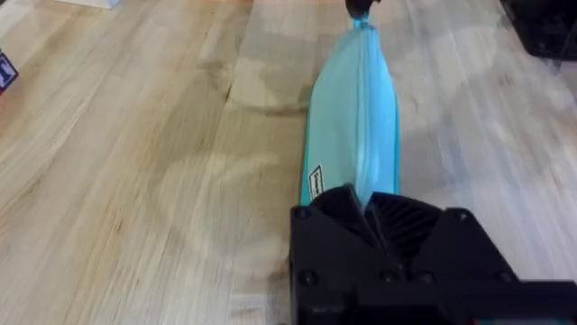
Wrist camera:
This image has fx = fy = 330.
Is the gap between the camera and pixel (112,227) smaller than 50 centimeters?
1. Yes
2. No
1.
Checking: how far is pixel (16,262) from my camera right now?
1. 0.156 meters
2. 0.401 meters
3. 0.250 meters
3.
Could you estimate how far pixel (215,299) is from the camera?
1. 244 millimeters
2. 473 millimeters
1.
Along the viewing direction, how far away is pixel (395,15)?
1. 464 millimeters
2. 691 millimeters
1.
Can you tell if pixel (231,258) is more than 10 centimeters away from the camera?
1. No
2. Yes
2.
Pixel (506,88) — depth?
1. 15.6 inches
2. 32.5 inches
1.
